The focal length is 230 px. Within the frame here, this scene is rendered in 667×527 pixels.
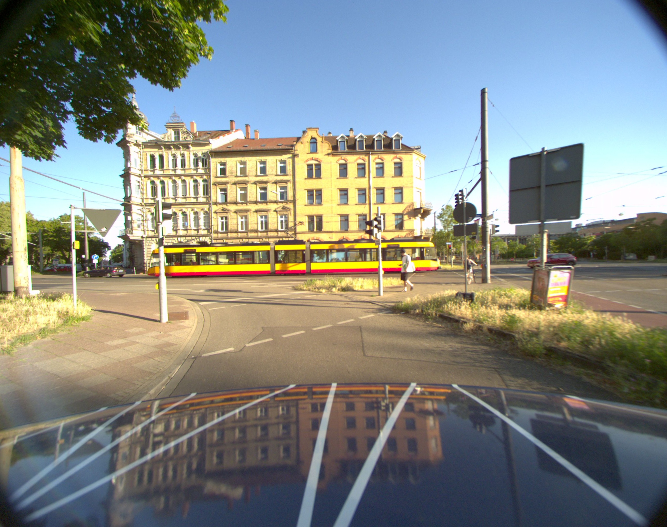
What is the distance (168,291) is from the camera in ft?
44.9

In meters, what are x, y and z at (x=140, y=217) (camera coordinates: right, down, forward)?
(-25.47, -6.39, 30.67)

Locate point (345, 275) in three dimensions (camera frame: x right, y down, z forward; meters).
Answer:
(0.98, 0.90, 21.77)

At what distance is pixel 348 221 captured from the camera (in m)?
30.4

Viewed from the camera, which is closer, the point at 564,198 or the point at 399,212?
the point at 564,198

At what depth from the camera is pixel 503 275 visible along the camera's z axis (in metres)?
17.3

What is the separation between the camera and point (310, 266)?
22.6 m

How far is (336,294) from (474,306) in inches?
231

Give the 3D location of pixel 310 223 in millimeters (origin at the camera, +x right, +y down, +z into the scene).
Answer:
(-3175, -5602, 30554)

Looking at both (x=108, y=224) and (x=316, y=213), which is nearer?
(x=108, y=224)

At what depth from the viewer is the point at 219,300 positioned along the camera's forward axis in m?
10.4

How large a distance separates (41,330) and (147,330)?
1.88 m

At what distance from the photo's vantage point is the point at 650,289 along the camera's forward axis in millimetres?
9140

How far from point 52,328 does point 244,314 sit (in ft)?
13.4

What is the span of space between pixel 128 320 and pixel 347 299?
6843 millimetres

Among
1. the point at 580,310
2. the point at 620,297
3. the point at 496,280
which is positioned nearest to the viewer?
the point at 580,310

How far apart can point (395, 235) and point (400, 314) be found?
2506cm

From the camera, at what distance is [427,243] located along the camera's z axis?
73.4ft

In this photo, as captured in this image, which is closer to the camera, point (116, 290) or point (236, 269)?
point (116, 290)

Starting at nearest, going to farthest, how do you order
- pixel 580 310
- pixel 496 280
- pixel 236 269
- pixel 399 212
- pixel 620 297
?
pixel 580 310, pixel 620 297, pixel 496 280, pixel 236 269, pixel 399 212

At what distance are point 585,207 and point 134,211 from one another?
40152 mm

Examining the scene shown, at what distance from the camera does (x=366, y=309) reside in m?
7.42

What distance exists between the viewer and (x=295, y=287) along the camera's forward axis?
13734 mm
